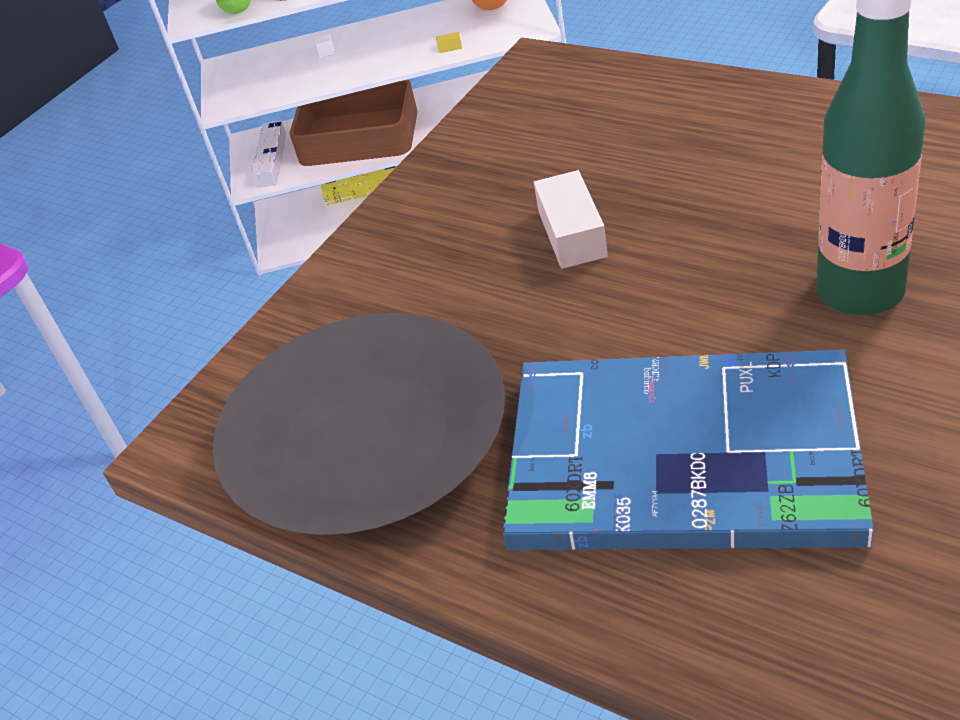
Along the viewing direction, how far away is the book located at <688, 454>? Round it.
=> About 70 cm
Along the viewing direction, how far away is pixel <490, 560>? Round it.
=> About 69 cm
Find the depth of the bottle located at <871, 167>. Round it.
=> About 70 cm
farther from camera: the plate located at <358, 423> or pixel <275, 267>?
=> Pixel <275, 267>
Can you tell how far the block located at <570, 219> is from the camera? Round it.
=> About 86 cm
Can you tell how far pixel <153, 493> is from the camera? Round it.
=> About 78 cm
